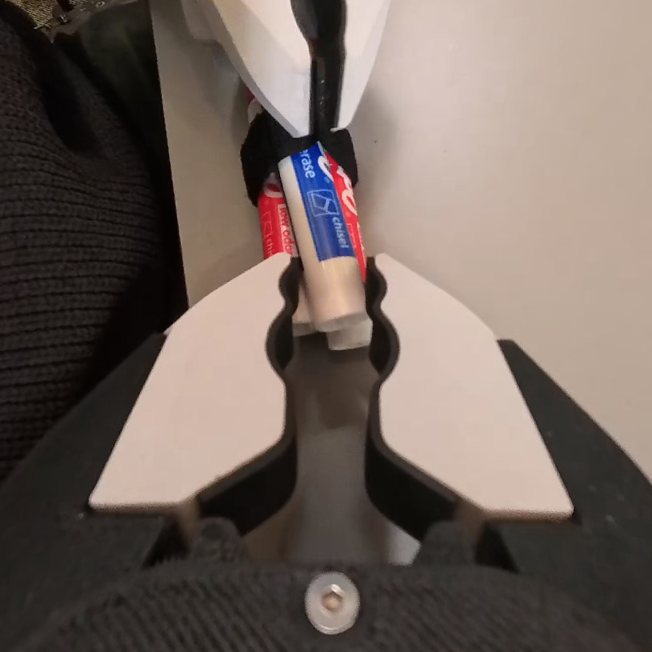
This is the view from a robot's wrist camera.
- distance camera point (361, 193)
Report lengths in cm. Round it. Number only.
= 18
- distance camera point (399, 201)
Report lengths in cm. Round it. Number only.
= 17
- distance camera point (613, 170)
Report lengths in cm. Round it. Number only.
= 16
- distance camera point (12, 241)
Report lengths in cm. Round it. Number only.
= 17
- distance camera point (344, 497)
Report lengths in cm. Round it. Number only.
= 16
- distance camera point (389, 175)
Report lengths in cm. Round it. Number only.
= 18
